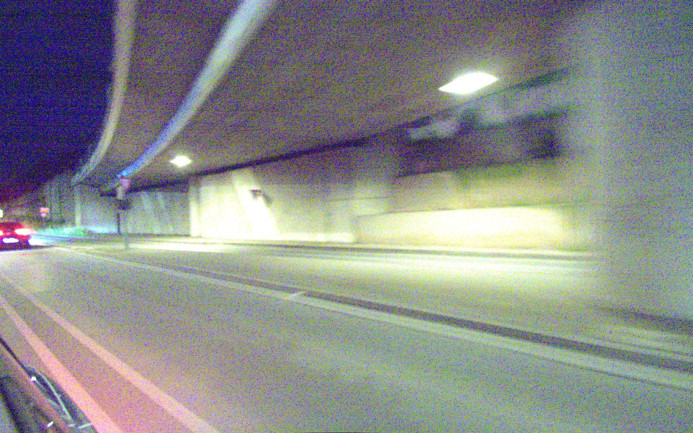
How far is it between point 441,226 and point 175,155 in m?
14.1

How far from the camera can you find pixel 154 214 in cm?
3343

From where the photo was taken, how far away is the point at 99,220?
4016 centimetres

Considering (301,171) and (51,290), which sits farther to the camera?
(301,171)

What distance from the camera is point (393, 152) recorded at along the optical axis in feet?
59.0

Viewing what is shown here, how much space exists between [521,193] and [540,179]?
2.65 feet

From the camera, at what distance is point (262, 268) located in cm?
981

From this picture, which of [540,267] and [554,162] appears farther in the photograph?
[554,162]

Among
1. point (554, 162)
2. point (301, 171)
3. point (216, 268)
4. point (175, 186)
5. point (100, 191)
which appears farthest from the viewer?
point (100, 191)

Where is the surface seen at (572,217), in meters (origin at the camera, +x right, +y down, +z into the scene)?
(7.58, 0.08, 11.81)

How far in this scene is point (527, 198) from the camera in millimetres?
13790

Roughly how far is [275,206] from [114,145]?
10.0 metres

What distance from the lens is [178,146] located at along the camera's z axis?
55.8 feet

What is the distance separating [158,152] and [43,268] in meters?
7.92

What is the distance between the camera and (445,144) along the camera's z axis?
56.4 feet

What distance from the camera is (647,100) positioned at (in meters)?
4.52

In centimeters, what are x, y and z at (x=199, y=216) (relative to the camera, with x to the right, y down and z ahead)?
(-1066, 7, 2713)

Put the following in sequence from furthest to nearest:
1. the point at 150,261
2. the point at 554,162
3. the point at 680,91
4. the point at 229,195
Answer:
the point at 229,195 > the point at 554,162 > the point at 150,261 > the point at 680,91

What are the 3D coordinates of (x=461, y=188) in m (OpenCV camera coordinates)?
(5.16, -1.12, 15.51)

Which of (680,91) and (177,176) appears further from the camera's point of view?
(177,176)

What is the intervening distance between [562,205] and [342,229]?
9726 mm

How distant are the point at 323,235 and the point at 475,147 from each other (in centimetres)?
864

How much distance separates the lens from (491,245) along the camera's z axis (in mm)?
13534
